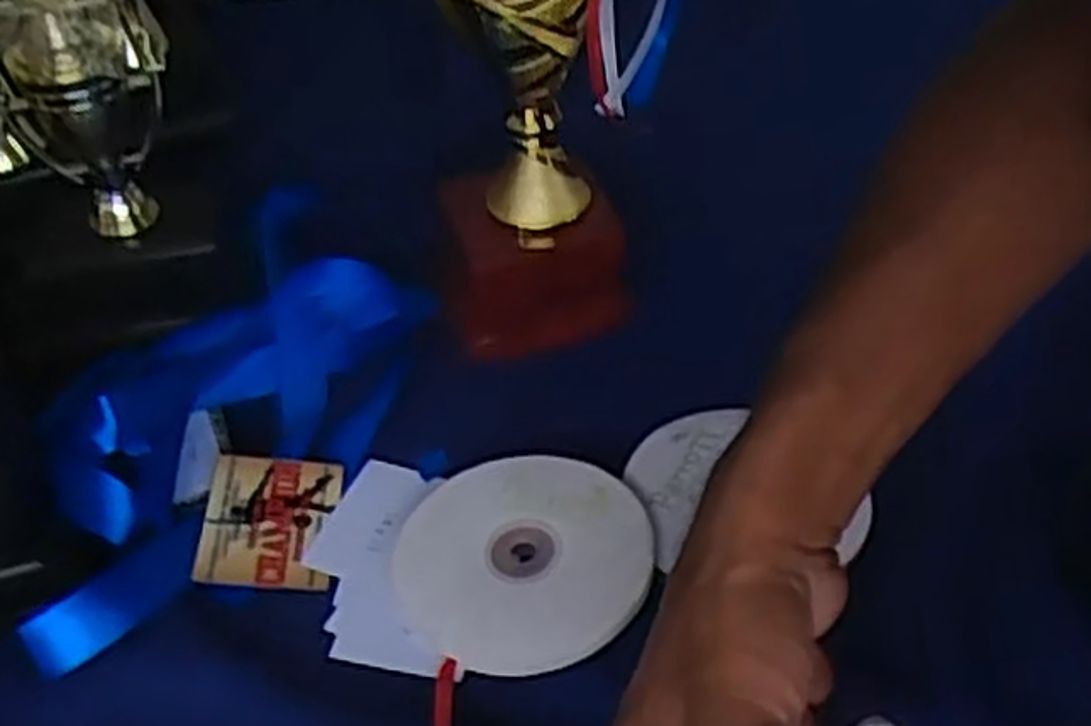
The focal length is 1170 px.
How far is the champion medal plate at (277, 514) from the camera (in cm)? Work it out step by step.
Edge pixels: (278, 458), (258, 590)
Physical size ≈ 5.8 cm
Apparent size = √((278 - 258)² + (590 - 458)²) = 134 px
Distance = focal length · physical size / apparent size = 1170 · 5.8 / 134 = 50.6 cm
